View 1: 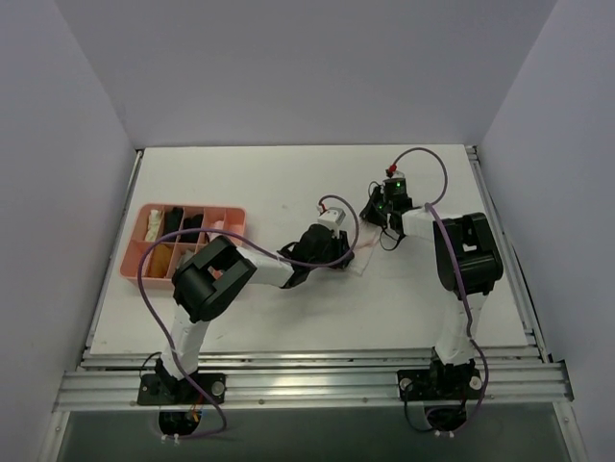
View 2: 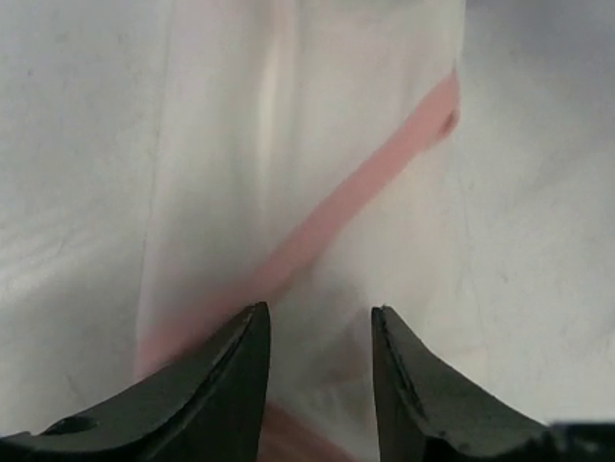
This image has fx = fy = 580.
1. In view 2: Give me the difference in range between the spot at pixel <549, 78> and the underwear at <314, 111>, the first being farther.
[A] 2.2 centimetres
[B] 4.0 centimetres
[B] 4.0 centimetres
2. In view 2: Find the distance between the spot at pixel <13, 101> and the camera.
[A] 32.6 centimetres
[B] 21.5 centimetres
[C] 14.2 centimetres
[C] 14.2 centimetres
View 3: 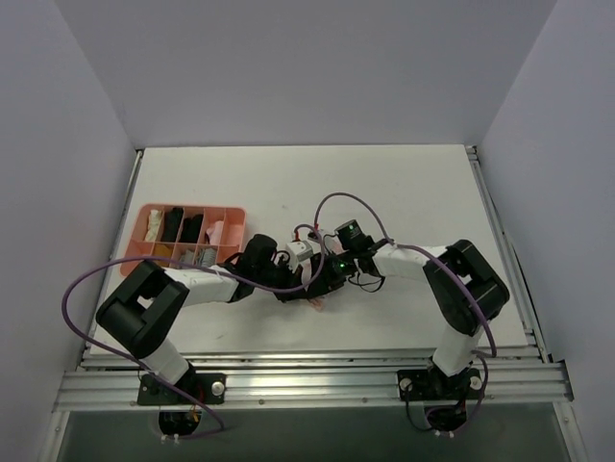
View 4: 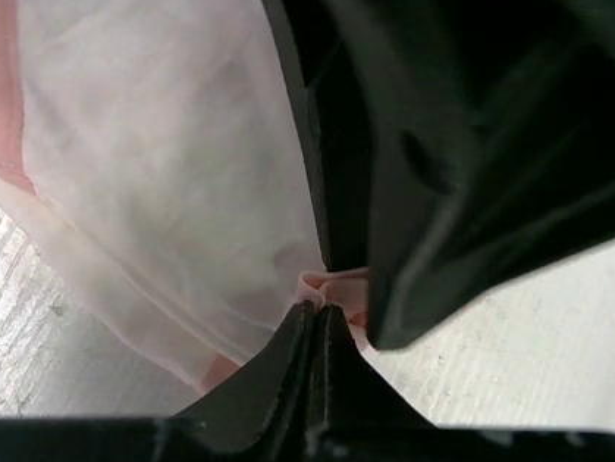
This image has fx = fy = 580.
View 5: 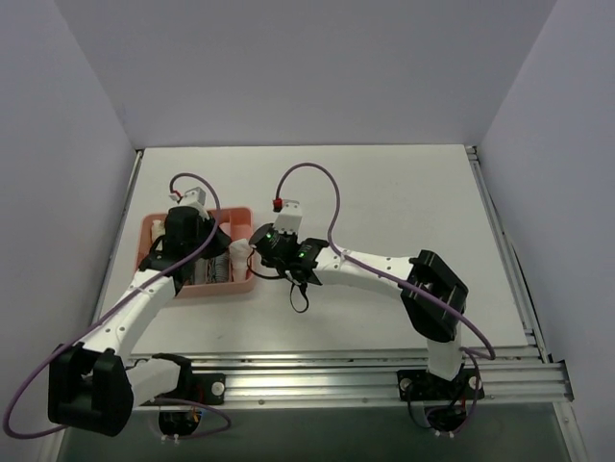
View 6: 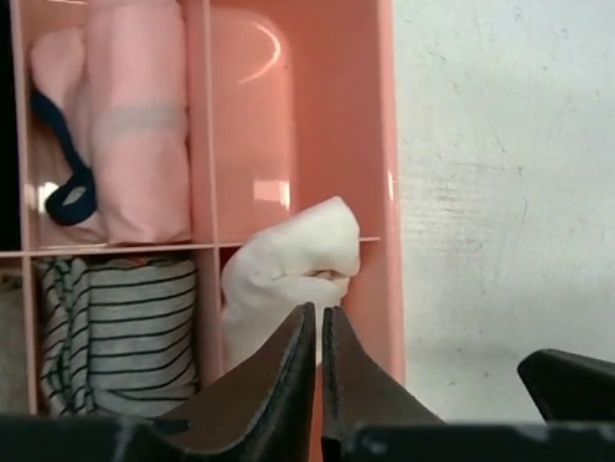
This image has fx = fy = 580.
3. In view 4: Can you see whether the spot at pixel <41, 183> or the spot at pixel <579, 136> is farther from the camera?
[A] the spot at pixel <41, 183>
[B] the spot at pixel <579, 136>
[A] the spot at pixel <41, 183>
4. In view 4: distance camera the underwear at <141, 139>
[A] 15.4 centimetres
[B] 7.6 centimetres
[A] 15.4 centimetres
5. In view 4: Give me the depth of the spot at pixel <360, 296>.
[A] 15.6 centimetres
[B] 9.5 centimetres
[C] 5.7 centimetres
[A] 15.6 centimetres
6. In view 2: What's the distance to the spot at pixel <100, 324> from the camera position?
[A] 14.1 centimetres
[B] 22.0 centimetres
[A] 14.1 centimetres
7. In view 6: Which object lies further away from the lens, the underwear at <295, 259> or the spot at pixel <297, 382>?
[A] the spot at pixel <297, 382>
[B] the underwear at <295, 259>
[B] the underwear at <295, 259>
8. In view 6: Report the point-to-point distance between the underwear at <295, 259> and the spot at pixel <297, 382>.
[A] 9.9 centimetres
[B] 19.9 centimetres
[A] 9.9 centimetres
